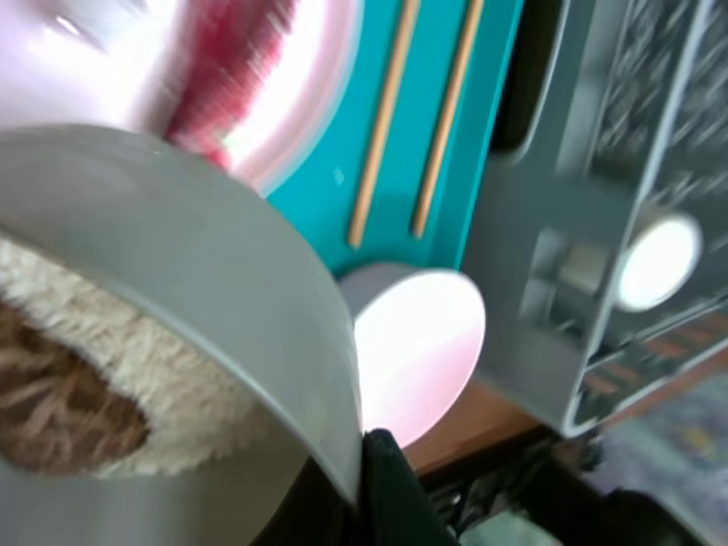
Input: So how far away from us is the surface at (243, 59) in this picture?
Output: 18.8 cm
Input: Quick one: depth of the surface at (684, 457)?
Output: 87.4 cm
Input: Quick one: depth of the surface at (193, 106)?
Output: 18.5 cm
